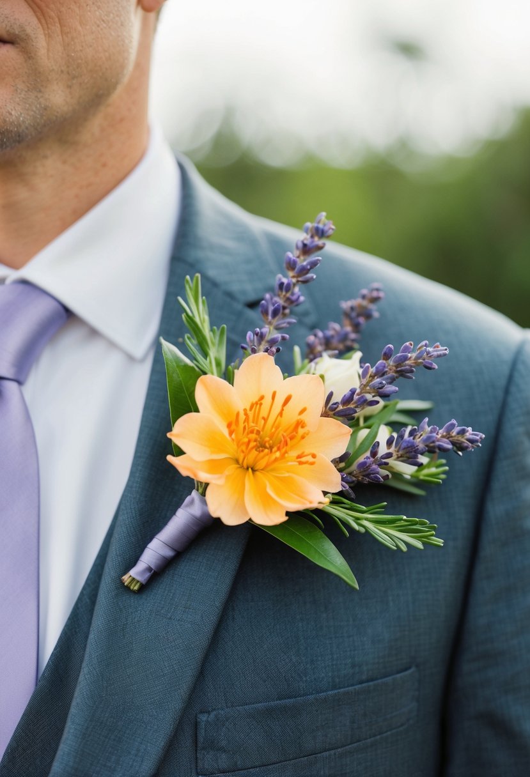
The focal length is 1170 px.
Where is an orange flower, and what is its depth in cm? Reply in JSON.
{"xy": [260, 443], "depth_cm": 52.2}
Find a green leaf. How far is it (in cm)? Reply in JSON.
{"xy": [179, 384], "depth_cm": 55.2}
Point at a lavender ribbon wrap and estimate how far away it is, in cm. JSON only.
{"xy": [173, 537], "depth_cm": 56.3}
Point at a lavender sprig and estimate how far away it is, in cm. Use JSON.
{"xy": [408, 450], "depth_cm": 54.2}
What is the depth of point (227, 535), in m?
0.58
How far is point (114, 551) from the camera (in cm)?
56.9
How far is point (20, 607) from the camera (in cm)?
57.3
